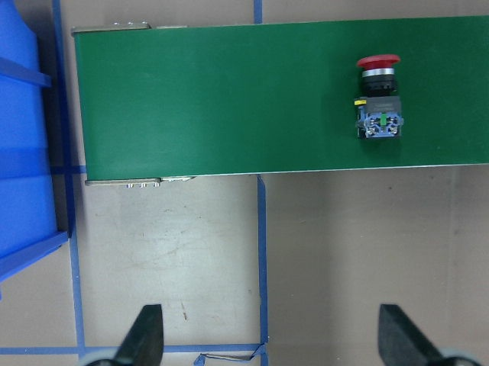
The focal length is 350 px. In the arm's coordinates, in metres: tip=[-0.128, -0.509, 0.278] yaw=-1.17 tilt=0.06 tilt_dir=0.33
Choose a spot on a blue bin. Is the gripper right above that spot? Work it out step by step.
Blue bin: at (29, 234)
Spot straight below the gripper: (257, 216)
Error right in the image: about -0.250 m
Error up in the image: about -0.004 m
Image right, in the arm's axes = (cos(yaw), sin(yaw)) = (cos(-1.17), sin(-1.17)) = (0.390, -0.921)
Image up, in the arm's axes = (-sin(yaw), cos(yaw)) = (0.921, 0.390)
Move = error right * image right + error up * image up = -0.250 * (0.390, -0.921) + (-0.004) * (0.921, 0.390) = (-0.101, 0.229) m
Goal = tip + move = (-0.128, -0.509) + (-0.101, 0.229) = (-0.229, -0.280) m
Distance to move = sqrt((-0.101)^2 + 0.229^2) = 0.250 m
Lined up (within 0.02 m)? 0.250 >= 0.02, so no
